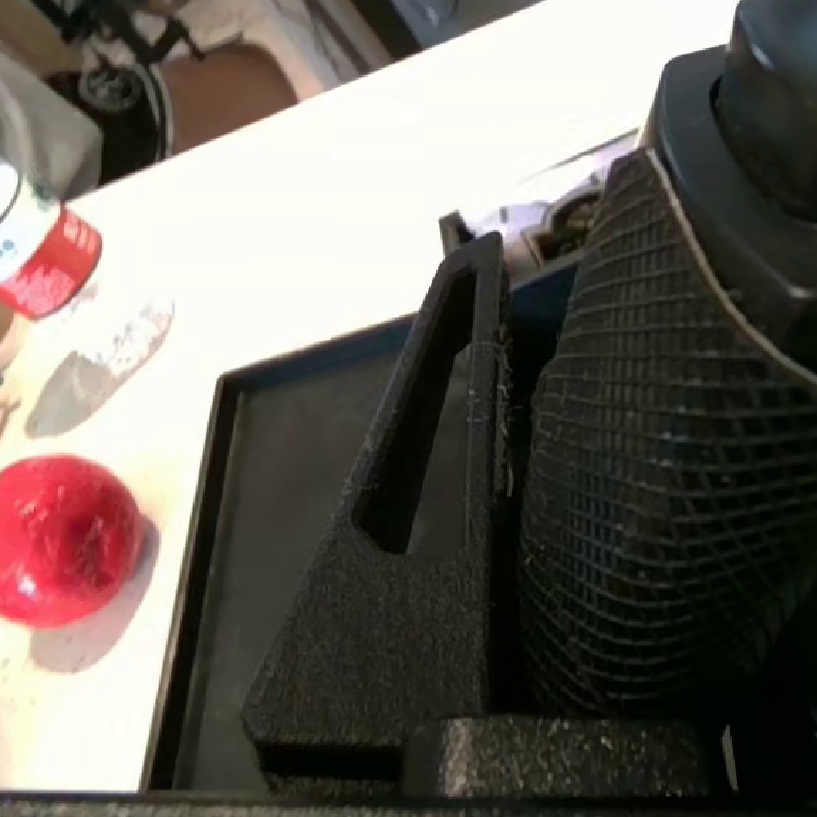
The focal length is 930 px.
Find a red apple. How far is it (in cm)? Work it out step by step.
Position in the image: (49, 549)
Opposite edges: (29, 624), (71, 457)
Apparent size = √((71 − 29)² + (624 − 457)²) = 172 px
Physical size ≈ 7.6 cm
Depth = focal length × physical size / apparent size = 930 × 7.6 / 172 = 41.1 cm
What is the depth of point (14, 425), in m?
0.577
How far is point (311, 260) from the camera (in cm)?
53.3
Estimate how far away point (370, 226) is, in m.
0.522
